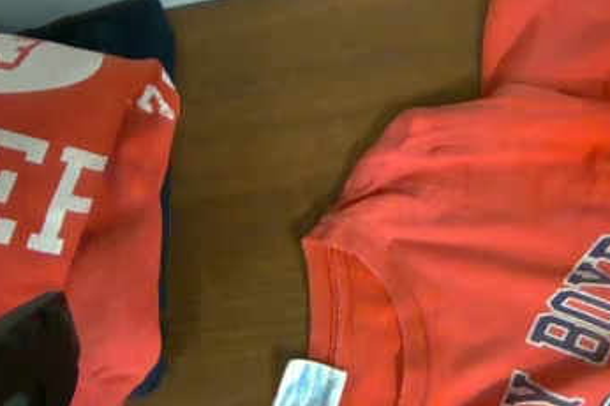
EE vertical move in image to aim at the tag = down
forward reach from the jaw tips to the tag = 16.4 cm
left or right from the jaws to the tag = left
